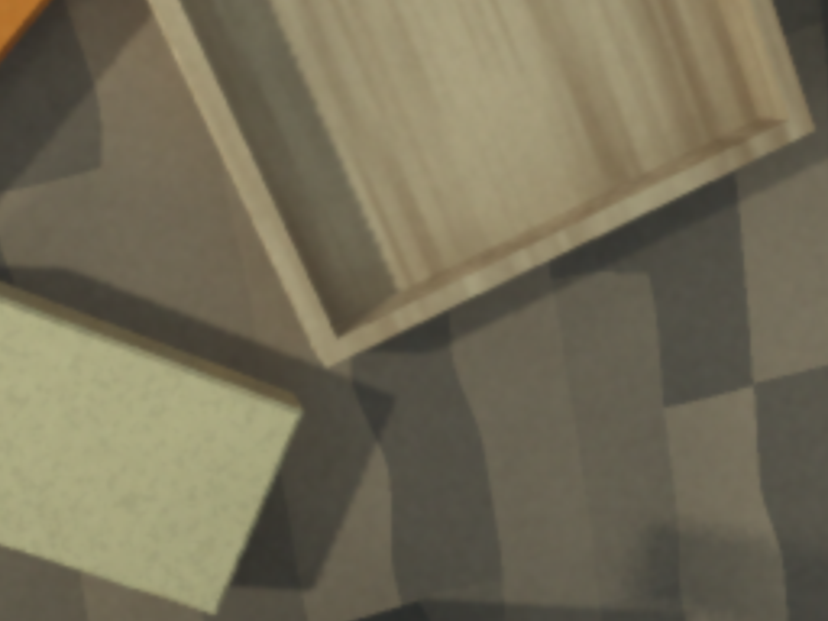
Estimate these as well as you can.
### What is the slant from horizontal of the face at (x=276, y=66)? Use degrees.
0

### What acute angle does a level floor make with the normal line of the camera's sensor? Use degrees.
74

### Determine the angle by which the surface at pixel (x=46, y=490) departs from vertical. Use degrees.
90

